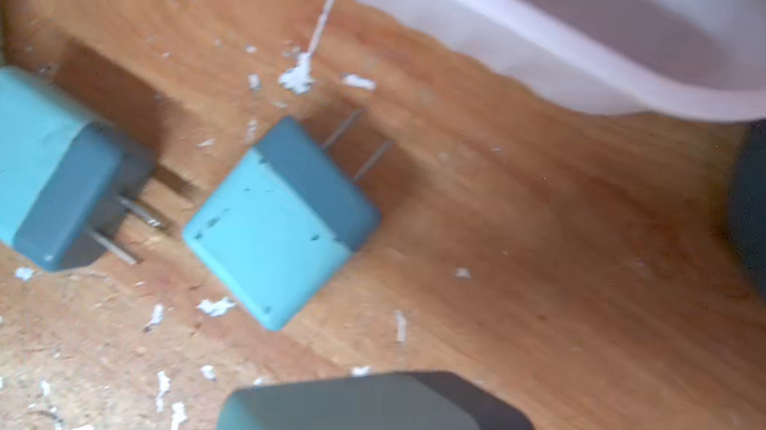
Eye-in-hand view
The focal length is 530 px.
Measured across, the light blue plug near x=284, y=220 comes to 4.4 cm.
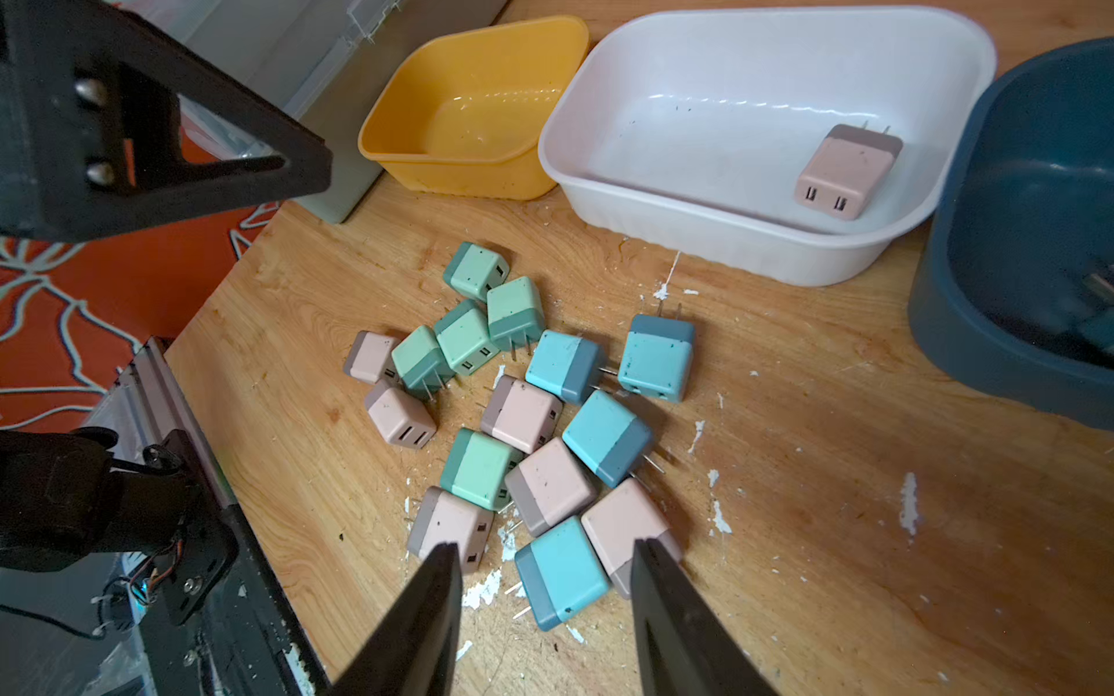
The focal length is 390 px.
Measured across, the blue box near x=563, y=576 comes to 4.5 cm.
